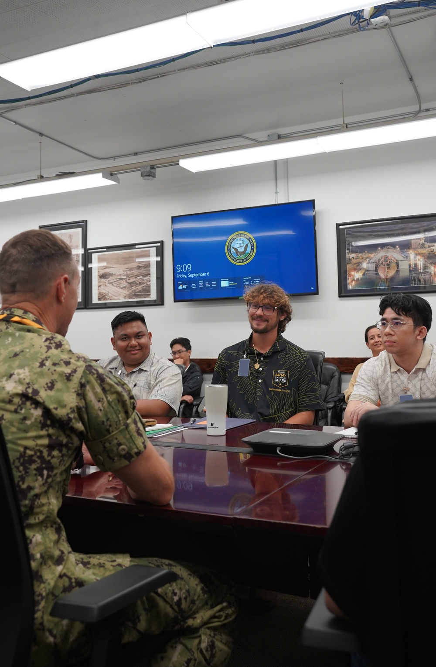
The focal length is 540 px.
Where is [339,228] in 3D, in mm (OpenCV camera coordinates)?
(1134, -975, 5027)

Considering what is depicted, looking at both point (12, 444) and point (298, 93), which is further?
point (298, 93)

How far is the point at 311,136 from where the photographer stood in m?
4.28

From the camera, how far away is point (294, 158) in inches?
206

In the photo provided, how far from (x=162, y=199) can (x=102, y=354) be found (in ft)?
6.03

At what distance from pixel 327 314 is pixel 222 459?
355 cm

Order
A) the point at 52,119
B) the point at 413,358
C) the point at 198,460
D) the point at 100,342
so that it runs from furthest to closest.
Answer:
the point at 100,342 → the point at 52,119 → the point at 413,358 → the point at 198,460

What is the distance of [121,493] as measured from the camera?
1380mm

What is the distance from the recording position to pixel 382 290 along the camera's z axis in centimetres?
487

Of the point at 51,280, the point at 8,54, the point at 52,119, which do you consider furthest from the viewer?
the point at 52,119

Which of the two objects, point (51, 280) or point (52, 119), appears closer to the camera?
point (51, 280)

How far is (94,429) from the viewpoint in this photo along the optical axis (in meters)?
1.12

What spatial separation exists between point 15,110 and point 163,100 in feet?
4.35

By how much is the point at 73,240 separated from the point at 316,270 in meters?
2.91

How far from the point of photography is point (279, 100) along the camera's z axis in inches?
186

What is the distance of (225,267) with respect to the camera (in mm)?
5438

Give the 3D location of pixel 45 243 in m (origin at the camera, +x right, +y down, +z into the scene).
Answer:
(-0.43, -0.22, 1.35)

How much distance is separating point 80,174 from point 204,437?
3.79 metres

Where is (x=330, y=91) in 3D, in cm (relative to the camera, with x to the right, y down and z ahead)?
(95, -204, 455)

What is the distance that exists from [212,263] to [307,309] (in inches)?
42.5

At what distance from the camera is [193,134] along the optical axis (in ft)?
17.8

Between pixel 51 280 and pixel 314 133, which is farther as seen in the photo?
pixel 314 133

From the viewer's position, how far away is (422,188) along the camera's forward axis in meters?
4.76
